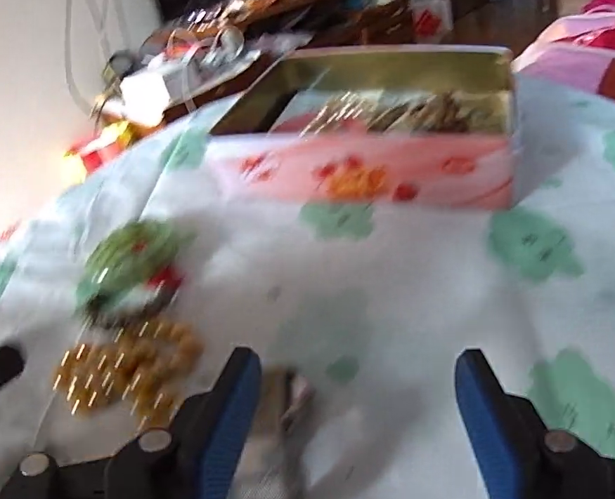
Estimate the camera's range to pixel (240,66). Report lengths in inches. I'd estimate 48.6 inches.
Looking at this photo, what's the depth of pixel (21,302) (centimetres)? Estimated at 25.4 centimetres.
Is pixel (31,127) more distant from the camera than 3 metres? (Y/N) N.
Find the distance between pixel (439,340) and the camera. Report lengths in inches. Around 6.9 inches.
